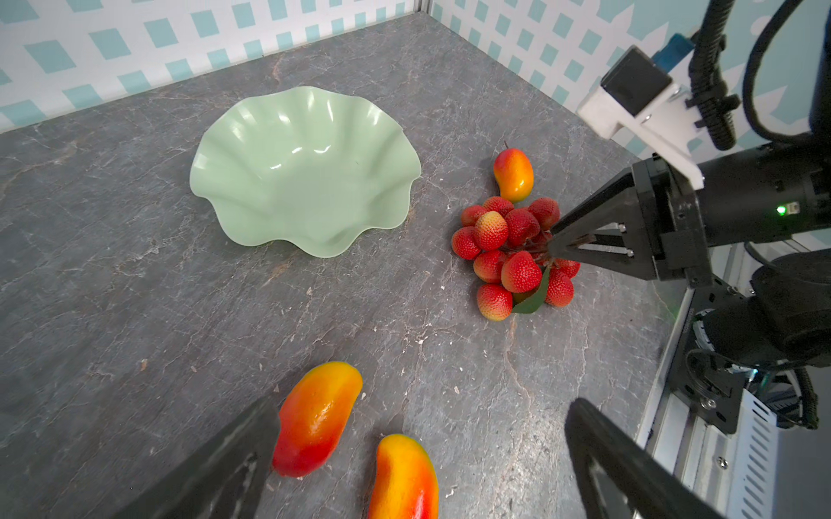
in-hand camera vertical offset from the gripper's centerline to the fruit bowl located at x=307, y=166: 1 centimetre up
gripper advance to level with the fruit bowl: 32 centimetres
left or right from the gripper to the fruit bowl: Left
